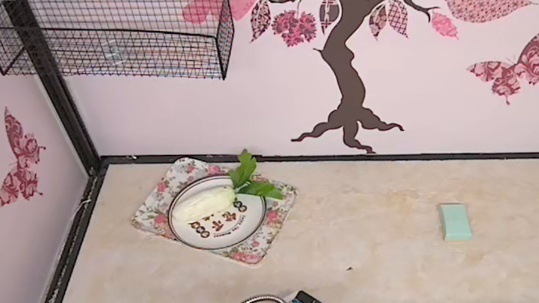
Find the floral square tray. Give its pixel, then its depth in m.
(197, 203), 1.082 m
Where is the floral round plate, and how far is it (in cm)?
(208, 213), 109.7 cm
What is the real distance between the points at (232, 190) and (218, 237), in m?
0.104
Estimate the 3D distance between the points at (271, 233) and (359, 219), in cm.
18.5
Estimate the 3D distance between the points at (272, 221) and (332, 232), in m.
0.124
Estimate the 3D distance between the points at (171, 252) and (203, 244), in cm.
7.1
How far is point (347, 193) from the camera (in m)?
1.173
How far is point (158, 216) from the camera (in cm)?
112.9
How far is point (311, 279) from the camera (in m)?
1.038
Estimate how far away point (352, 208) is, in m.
1.149
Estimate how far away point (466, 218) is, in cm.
108.9
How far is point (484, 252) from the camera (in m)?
1.073
